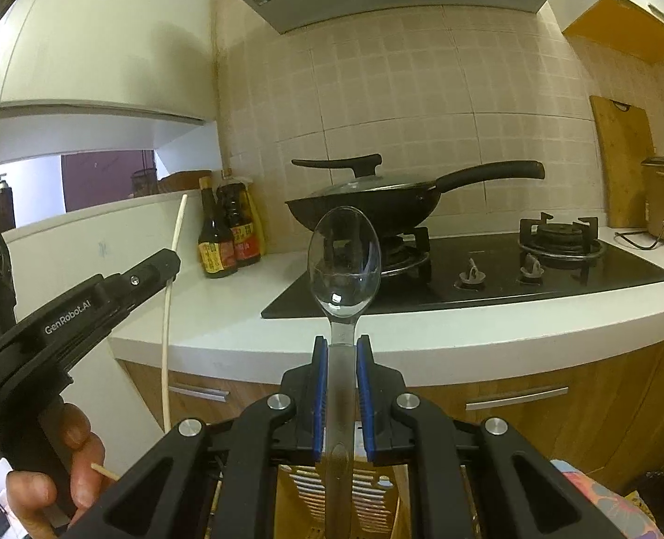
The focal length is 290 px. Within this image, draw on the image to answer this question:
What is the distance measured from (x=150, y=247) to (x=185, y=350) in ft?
1.186

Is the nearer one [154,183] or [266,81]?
[154,183]

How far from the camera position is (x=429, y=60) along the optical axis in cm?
65.4

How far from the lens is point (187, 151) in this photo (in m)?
0.904

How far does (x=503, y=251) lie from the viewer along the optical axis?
0.525 metres

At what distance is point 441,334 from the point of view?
0.963ft

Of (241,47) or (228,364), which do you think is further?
(241,47)

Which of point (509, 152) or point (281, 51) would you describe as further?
point (281, 51)

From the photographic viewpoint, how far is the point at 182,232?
2.303 ft

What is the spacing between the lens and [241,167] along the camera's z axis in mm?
902

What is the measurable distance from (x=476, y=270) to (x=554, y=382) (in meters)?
0.191

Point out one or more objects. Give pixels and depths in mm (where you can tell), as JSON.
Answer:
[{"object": "metal spoon", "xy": [343, 264]}, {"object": "lidded black wok", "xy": [368, 203], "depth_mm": 438}]

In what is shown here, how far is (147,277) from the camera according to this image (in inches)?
5.42

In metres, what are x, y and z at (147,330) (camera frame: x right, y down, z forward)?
(-0.342, 0.110, 0.440)

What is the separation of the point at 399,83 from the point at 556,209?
621mm

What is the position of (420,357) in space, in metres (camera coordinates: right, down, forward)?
(0.092, 0.091, 0.277)

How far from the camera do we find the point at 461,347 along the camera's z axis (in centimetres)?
26.3

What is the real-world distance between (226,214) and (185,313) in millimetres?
365
